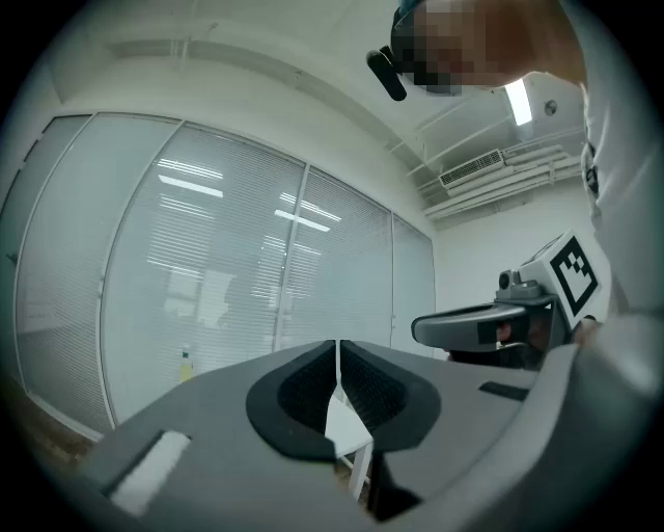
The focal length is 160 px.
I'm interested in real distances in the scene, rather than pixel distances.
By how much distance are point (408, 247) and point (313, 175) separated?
140.8 centimetres

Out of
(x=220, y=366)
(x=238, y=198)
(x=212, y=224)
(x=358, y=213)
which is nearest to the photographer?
(x=220, y=366)

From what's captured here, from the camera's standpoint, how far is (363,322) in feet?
4.196

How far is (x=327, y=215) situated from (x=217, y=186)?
0.840 meters

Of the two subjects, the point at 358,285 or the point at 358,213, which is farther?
the point at 358,213

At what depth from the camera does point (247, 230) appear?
2.975 feet

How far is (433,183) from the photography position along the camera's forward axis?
92.03 inches

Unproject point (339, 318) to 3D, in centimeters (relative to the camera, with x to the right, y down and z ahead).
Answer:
(5.0, 40.6, 116.2)

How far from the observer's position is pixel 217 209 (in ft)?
2.672

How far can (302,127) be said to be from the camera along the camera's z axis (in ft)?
4.223

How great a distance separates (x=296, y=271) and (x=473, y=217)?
285.8cm

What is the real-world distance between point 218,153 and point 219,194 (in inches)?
14.45

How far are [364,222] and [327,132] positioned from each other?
45.56 inches

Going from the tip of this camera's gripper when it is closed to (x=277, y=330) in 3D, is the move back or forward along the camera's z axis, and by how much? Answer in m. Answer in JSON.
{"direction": "forward", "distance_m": 0.774}

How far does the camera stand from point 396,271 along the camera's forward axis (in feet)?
5.427

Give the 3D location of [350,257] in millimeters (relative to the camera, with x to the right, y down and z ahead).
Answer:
(144, -71, 1321)

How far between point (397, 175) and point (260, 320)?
2.594 m

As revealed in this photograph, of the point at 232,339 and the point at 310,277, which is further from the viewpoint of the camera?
the point at 310,277

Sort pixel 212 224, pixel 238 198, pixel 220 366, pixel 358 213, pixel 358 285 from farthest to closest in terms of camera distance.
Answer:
pixel 358 213 → pixel 358 285 → pixel 238 198 → pixel 212 224 → pixel 220 366

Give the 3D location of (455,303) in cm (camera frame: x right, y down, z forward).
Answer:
(182.1, 57.1, 194.5)

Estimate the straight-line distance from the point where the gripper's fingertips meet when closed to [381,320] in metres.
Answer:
1.443

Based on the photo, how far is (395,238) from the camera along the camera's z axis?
175.7 cm

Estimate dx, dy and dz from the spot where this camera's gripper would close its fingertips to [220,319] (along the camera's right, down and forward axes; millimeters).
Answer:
(-642, 251, 635)

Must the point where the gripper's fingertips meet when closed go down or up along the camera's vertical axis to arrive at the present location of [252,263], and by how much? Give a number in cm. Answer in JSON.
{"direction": "up", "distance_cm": 6.6}

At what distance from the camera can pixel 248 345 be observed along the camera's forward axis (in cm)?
80.1

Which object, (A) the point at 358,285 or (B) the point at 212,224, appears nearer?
(B) the point at 212,224

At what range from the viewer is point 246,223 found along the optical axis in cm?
90.7
